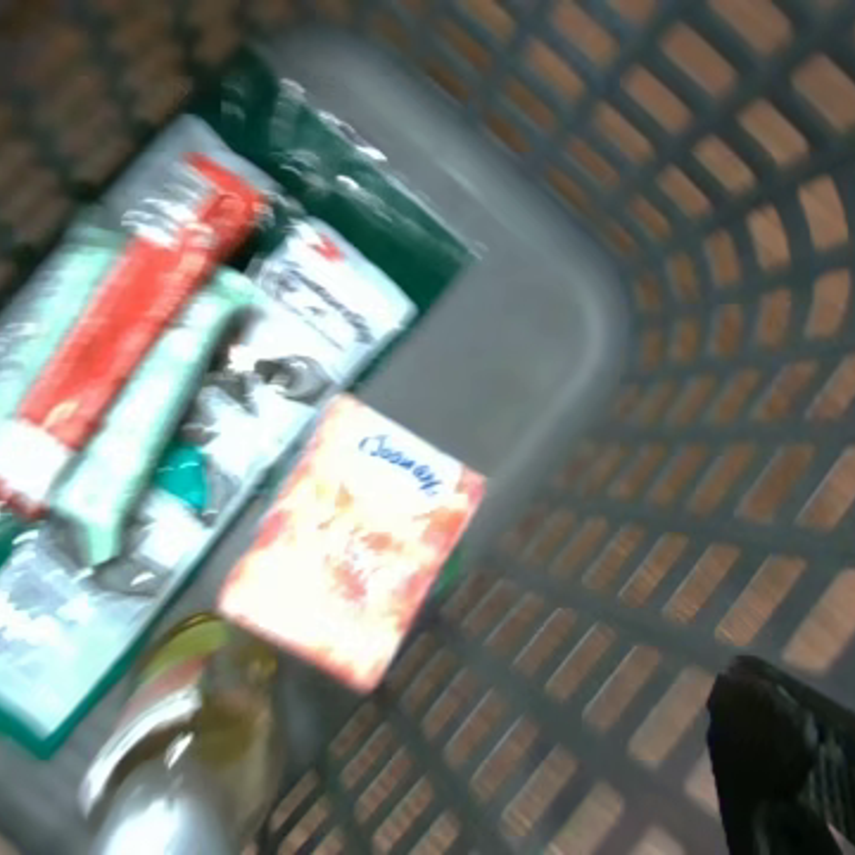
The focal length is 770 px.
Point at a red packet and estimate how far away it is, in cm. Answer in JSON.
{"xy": [328, 583], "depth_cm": 22.6}
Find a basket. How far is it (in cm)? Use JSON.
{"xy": [739, 357], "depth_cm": 27.2}
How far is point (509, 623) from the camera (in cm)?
27.5
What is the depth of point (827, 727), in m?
0.075
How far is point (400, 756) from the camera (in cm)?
26.7
